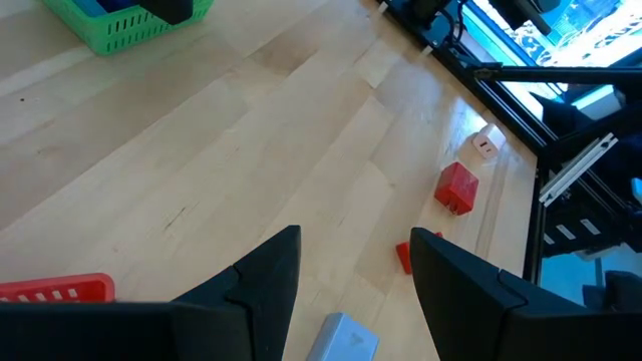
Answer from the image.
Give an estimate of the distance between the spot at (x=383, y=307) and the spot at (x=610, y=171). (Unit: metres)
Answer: 0.660 metres
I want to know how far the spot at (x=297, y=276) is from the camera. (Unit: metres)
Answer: 0.100 metres
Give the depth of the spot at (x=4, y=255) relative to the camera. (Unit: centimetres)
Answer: 21.1 centimetres
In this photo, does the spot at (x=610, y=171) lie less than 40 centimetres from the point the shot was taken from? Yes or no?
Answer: no
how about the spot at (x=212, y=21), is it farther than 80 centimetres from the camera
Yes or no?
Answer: no
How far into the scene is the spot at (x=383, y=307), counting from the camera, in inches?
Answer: 13.0 inches
